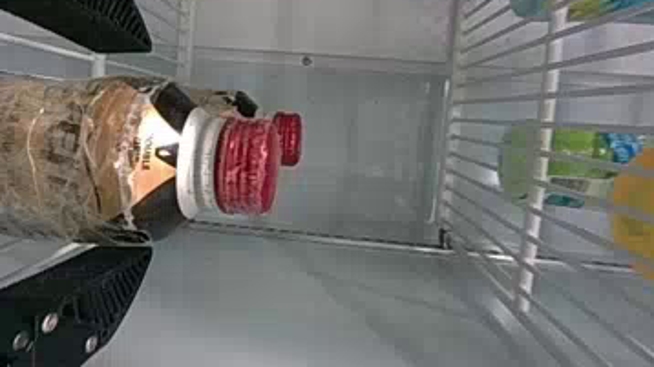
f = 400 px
**If this photo were cropped to just its left half, would most of the bottle at (97, 159) survive the crop?**
yes

**In the camera's image, would moving the red cap at (249, 154) straight to the right head it toward the bottle at (97, 159)?**
no

